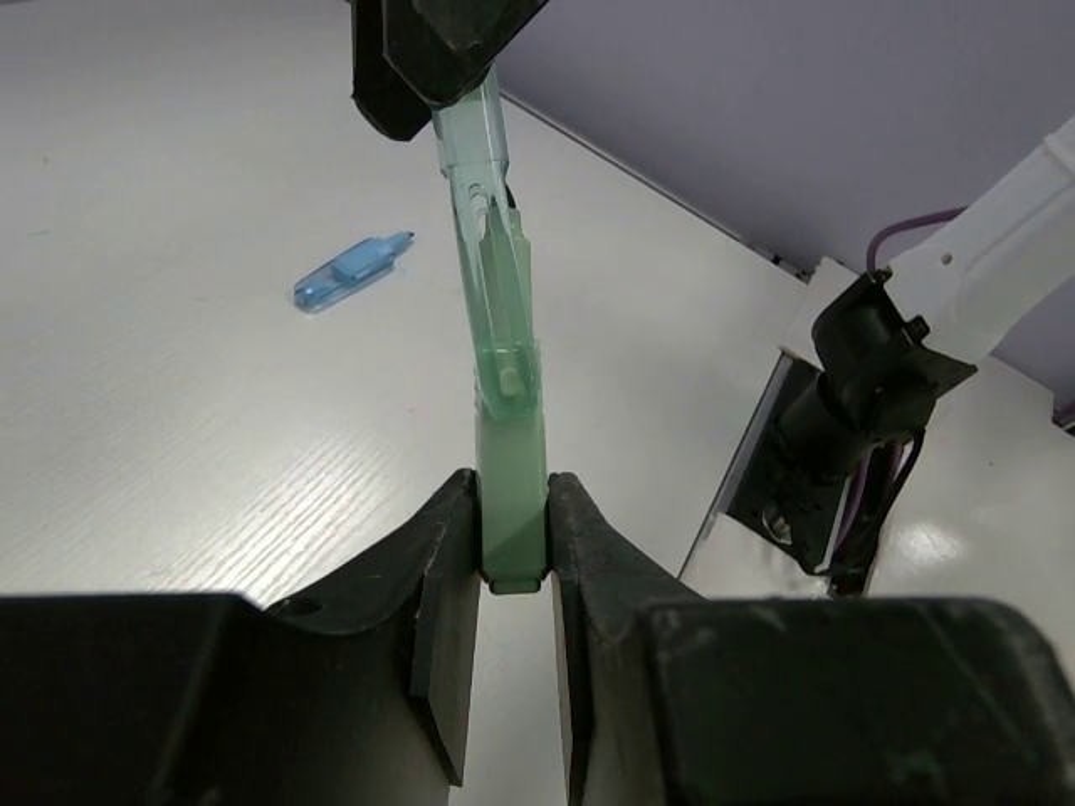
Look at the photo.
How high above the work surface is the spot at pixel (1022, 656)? Measured up from the work surface, the spot at pixel (1022, 656) is at 12.1 in.
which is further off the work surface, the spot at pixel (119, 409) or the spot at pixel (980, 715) Of the spot at pixel (119, 409) and the spot at pixel (980, 715), the spot at pixel (980, 715) is higher.
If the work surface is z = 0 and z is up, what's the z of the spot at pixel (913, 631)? The spot at pixel (913, 631) is 12.1 in above the work surface.
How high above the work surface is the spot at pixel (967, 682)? Measured up from the work surface, the spot at pixel (967, 682) is at 12.1 in.
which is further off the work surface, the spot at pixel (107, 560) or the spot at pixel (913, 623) Of the spot at pixel (107, 560) and the spot at pixel (913, 623), the spot at pixel (913, 623) is higher.
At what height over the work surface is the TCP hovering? To bring its tips level with the work surface, the hand must descend 8.3 in.
